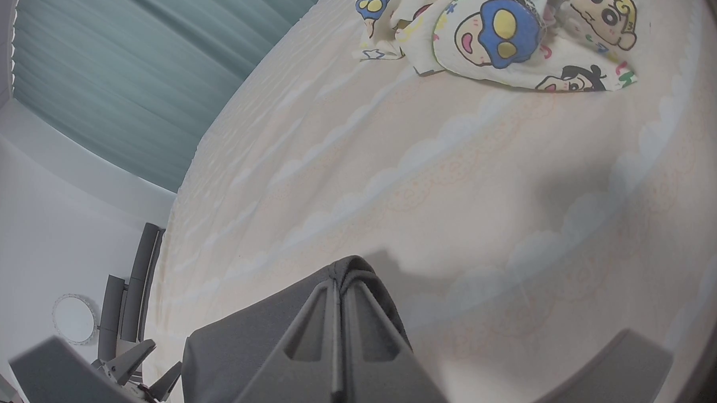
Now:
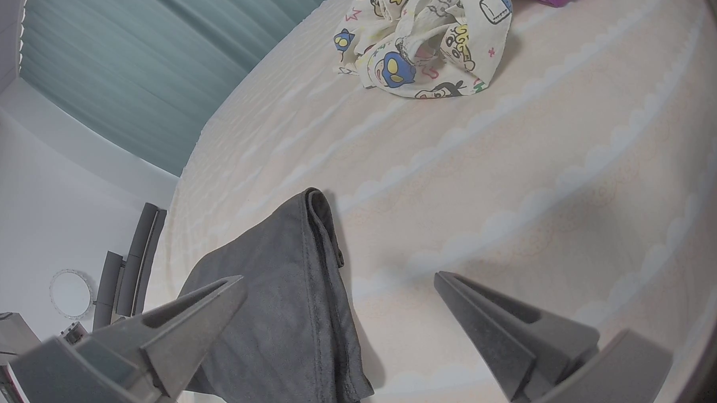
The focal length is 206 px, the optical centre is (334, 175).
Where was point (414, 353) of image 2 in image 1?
out of view
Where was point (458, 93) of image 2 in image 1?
[602, 86]
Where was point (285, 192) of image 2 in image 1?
[295, 258]
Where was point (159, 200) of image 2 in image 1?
[160, 219]
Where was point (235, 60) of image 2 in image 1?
[229, 68]
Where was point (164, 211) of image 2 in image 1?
[163, 232]
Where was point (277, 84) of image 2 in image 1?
[274, 87]
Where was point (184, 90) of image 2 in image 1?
[178, 103]
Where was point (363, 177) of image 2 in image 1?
[463, 256]
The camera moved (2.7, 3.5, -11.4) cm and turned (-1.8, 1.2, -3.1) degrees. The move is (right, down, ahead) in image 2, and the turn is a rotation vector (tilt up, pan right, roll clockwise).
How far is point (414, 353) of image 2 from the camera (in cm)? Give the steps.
Match in image 1: out of view, so can't triangulate
Depth by eye ≈ 10.2 cm
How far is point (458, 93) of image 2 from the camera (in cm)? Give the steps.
Match in image 1: (602, 86)
Lens distortion: too large to triangulate
Depth by eye ≈ 16.6 cm
